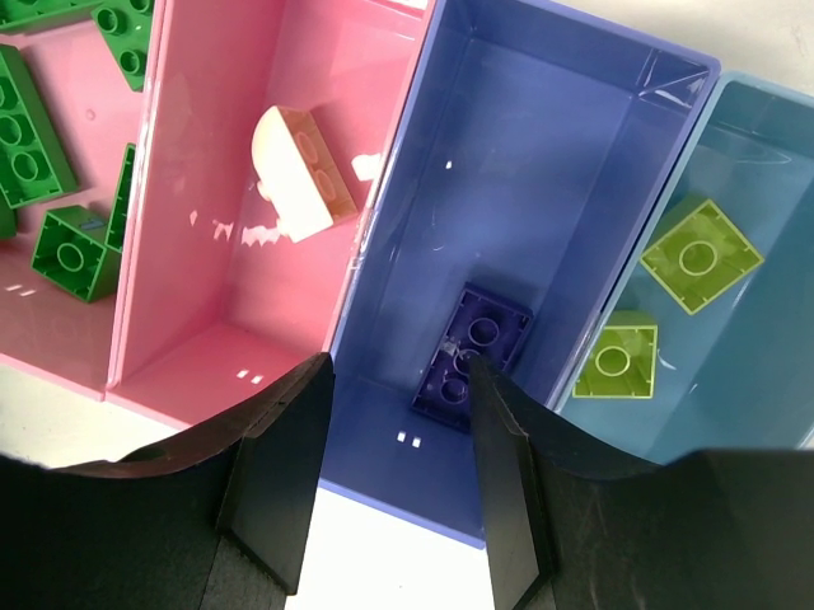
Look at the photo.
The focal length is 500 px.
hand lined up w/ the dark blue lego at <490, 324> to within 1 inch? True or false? False
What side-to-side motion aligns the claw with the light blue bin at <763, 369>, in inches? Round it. 5 inches right.
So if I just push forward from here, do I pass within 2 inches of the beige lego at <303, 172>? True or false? True
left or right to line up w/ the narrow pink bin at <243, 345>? I'm going with left.
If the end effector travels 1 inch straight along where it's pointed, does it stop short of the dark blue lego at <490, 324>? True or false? True
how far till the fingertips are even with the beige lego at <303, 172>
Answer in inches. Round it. 3 inches along the approach axis.
